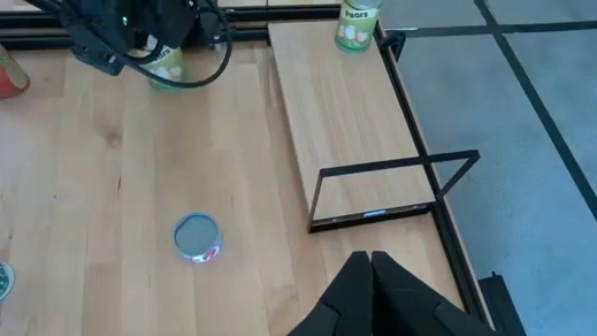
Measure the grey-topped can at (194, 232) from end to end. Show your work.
Actual size ≈ 7.2 cm
Endpoints: (188, 216), (207, 262)
Size in the image = √((207 - 188)² + (262 - 216)²) = 50 px
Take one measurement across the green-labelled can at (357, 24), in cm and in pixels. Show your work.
Actual size ≈ 6.4 cm
Endpoints: (338, 21), (374, 28)
Size in the image = √((374 - 338)² + (28 - 21)²) = 37 px
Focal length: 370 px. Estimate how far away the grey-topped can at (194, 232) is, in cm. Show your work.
Distance from the camera = focal length · actual size / size in the image = 370 · 7.2 / 50 = 53.3 cm
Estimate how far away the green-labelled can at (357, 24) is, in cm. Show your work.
Distance from the camera = focal length · actual size / size in the image = 370 · 6.4 / 37 = 64.0 cm
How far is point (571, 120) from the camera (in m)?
1.958
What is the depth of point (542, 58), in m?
2.152
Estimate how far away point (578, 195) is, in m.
1.744
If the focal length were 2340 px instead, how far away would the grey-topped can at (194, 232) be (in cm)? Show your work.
Distance from the camera = focal length · actual size / size in the image = 2340 · 7.2 / 50 = 337.0 cm
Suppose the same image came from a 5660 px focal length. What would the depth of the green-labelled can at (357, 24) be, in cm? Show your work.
Distance from the camera = focal length · actual size / size in the image = 5660 · 6.4 / 37 = 979.0 cm
